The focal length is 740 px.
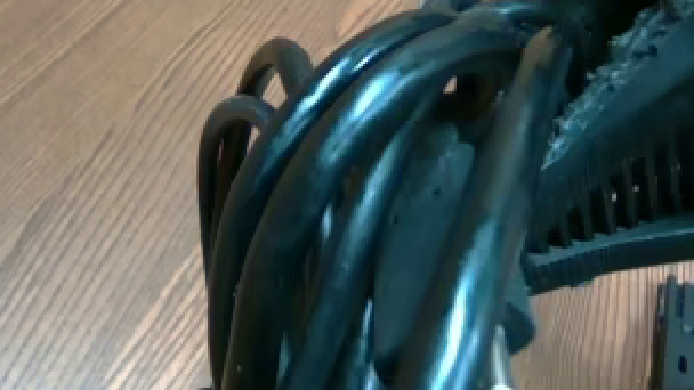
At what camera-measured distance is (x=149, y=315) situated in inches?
20.88

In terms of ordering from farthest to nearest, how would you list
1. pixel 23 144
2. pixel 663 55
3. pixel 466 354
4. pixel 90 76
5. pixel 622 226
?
pixel 90 76 → pixel 23 144 → pixel 622 226 → pixel 663 55 → pixel 466 354

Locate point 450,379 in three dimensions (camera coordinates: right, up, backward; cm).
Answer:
(0.9, -1.6, -6.4)

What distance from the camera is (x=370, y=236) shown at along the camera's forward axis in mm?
82

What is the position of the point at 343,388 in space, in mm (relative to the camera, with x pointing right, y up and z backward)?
(0, -20, -78)

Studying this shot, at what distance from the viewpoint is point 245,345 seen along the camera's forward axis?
8.0cm

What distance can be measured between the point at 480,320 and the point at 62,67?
0.667 metres

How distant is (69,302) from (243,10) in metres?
0.386

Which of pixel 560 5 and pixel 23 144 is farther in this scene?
pixel 23 144

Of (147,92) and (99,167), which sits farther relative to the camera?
(147,92)

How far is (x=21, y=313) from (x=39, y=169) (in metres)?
0.133

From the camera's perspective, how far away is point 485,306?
68mm

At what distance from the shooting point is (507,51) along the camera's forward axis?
97mm

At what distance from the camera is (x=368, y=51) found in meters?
0.091

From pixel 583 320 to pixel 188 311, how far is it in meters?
0.322

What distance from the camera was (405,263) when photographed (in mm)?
81

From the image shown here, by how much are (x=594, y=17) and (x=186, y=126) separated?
548 mm

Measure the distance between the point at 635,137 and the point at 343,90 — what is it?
6.3 centimetres

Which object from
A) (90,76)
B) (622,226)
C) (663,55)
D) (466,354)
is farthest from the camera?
(90,76)

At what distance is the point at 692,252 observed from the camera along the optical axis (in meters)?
0.150

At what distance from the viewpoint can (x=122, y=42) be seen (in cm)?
70.3

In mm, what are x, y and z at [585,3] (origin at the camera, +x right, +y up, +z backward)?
(45, 37, -143)

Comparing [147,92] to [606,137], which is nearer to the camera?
[606,137]
